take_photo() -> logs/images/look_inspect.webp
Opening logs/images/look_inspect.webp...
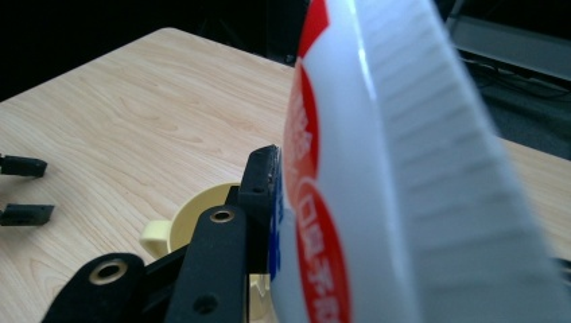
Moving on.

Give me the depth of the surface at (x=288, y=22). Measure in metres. That's 1.450 m.
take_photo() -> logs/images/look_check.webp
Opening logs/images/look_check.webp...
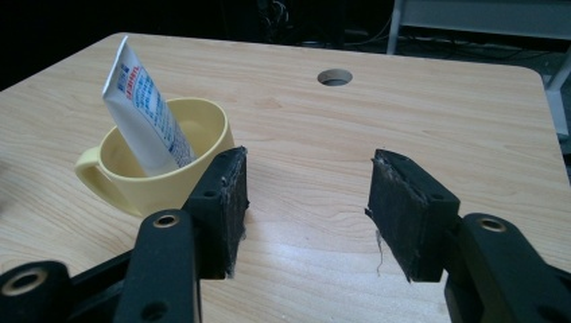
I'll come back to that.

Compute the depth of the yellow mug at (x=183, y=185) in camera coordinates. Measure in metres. Roughly 0.175 m.
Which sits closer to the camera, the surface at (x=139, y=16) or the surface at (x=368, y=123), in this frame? Should be the surface at (x=368, y=123).
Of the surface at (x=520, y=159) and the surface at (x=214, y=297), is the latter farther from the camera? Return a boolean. False
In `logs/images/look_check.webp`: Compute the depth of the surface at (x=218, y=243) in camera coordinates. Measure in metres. About 0.075 m from the camera.
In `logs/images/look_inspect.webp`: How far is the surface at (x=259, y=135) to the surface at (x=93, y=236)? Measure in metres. Roughly 0.231 m in a straight line.
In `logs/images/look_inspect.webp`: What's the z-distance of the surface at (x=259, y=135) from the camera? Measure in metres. Depth: 0.417 m.
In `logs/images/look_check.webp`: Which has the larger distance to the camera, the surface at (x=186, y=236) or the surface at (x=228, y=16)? My answer is the surface at (x=228, y=16).
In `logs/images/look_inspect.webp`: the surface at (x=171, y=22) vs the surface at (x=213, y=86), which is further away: The surface at (x=171, y=22) is the farther one.
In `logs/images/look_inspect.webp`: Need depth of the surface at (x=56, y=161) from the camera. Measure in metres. The surface at (x=56, y=161) sits about 0.385 m away.
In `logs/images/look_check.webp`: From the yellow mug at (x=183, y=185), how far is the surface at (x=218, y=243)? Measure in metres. Somewhere around 0.110 m.
